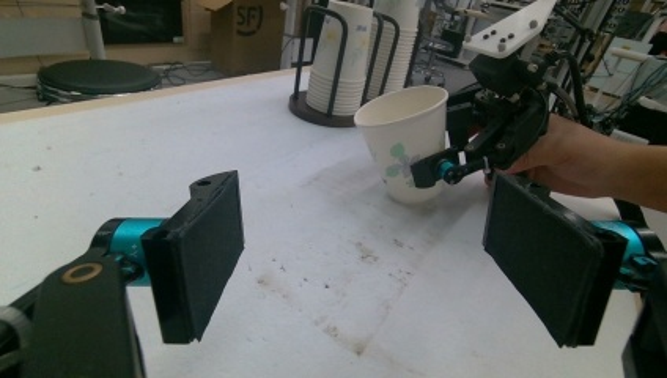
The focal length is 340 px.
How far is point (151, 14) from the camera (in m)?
2.331
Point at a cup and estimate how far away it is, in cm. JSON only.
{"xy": [403, 142], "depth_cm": 26.6}
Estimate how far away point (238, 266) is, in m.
0.212
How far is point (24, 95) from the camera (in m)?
1.662
